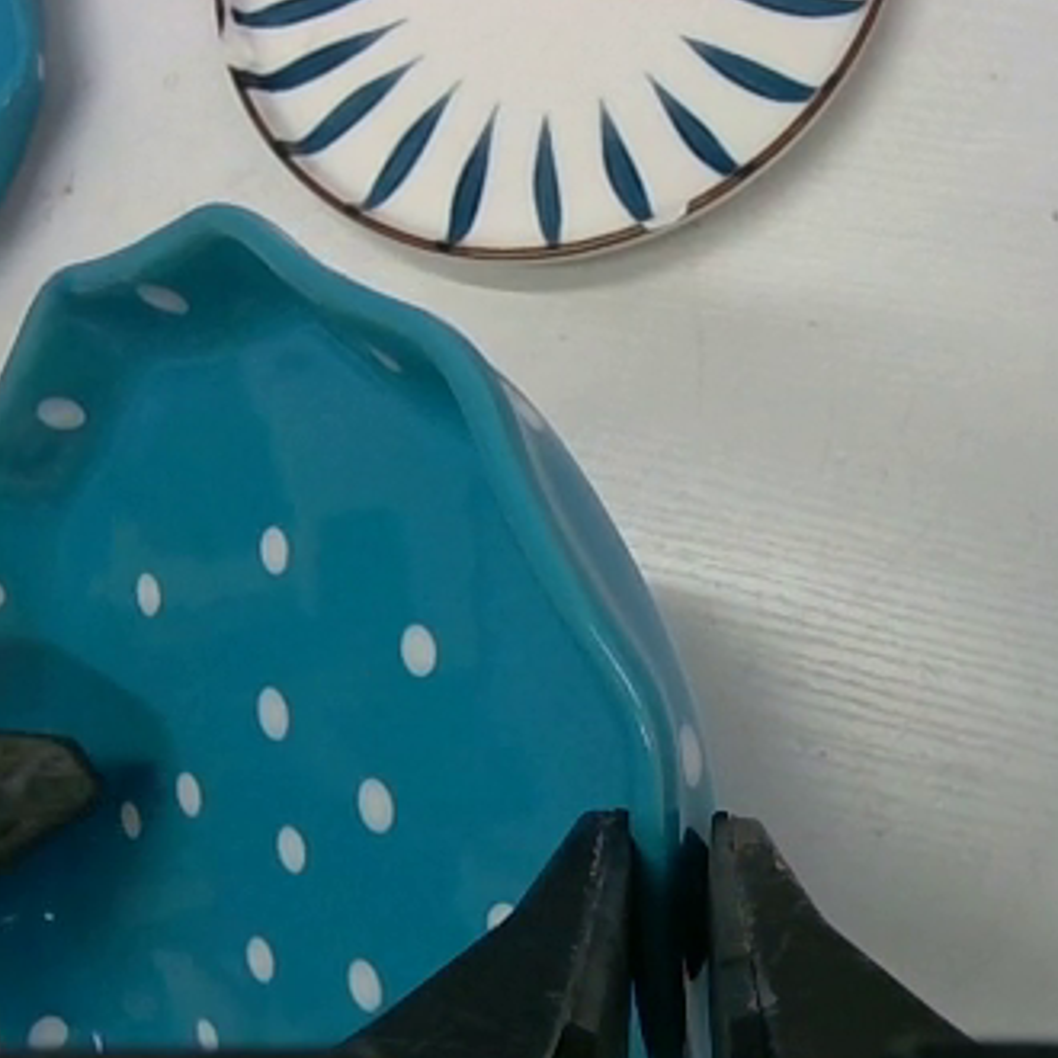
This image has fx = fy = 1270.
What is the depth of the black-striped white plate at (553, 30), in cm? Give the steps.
Real size: about 17.7 cm
Edge pixels: (235, 80), (838, 80)
Size in the image = 838 - 235 = 603 px
Distance = focal length * real size / size in the image = 1270 * 17.7 / 603 = 37.3 cm
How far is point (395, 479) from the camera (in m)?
0.17
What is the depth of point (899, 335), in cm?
34.2
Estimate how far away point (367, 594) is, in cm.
18.0
